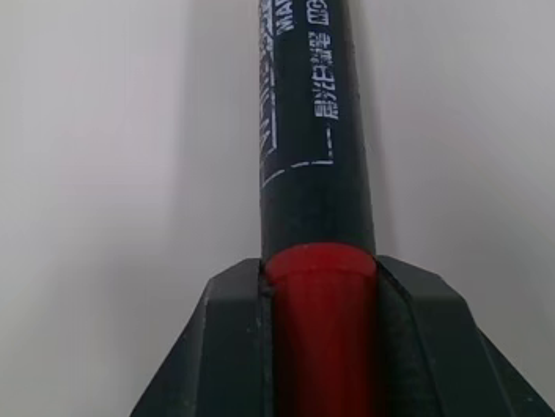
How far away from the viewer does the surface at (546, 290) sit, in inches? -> 4.2 inches
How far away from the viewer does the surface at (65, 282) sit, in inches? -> 4.2 inches
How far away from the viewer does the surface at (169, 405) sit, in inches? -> 2.5 inches
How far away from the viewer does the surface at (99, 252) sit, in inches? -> 4.4 inches
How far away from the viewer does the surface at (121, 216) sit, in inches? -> 4.5 inches
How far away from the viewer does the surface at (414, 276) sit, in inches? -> 3.3 inches
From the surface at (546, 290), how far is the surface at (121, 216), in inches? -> 3.0 inches
